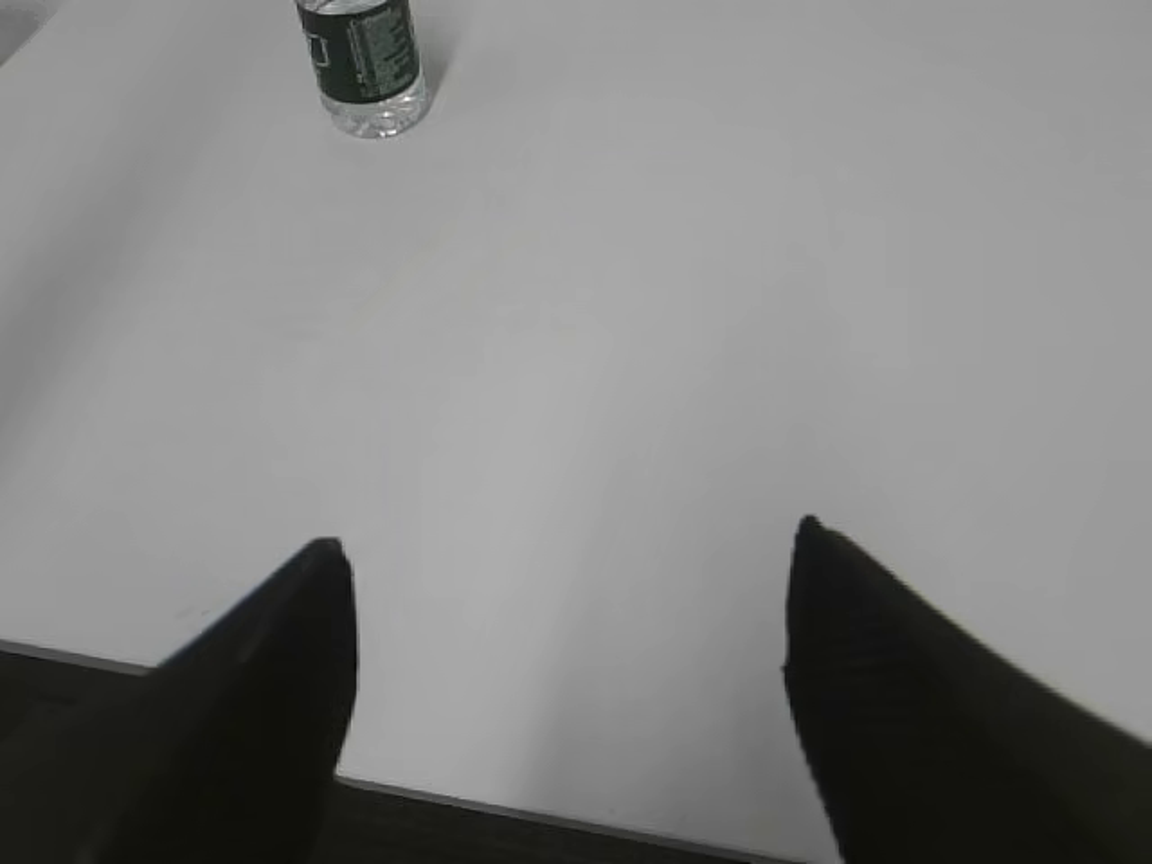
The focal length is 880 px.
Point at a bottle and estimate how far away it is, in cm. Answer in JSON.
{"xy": [362, 40], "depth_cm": 47.0}
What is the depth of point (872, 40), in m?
0.565
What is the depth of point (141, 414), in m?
0.413
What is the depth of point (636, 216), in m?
0.477
